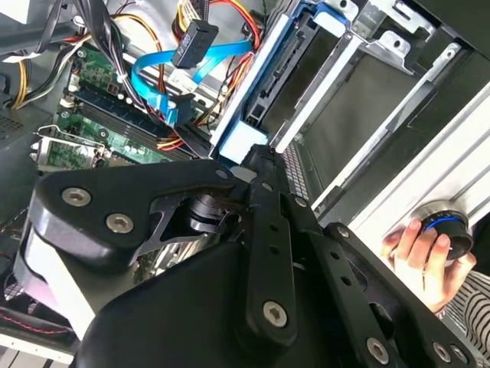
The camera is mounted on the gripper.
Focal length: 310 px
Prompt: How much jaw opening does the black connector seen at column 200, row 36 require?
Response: About 13 millimeters.

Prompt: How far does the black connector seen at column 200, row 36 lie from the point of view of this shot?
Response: About 138 millimeters.

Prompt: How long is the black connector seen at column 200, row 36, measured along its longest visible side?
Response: About 24 millimeters.

